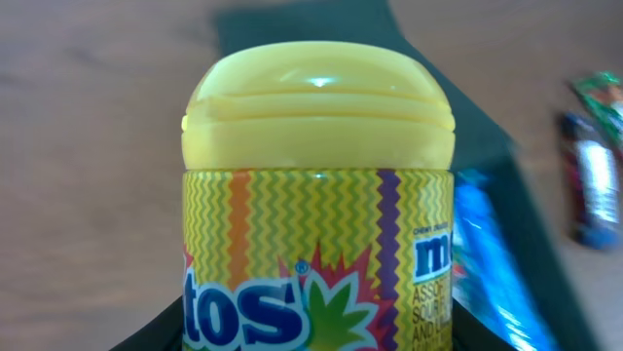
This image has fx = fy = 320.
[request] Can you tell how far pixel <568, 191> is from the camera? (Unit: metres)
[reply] 0.315 metres
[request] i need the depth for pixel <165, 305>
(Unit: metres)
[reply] 0.251 metres
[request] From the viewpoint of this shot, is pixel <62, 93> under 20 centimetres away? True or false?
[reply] False
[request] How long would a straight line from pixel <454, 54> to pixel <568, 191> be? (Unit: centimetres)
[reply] 18.4 centimetres
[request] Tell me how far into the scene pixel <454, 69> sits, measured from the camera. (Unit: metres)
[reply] 0.342 metres
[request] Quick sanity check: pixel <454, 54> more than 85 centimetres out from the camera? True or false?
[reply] False
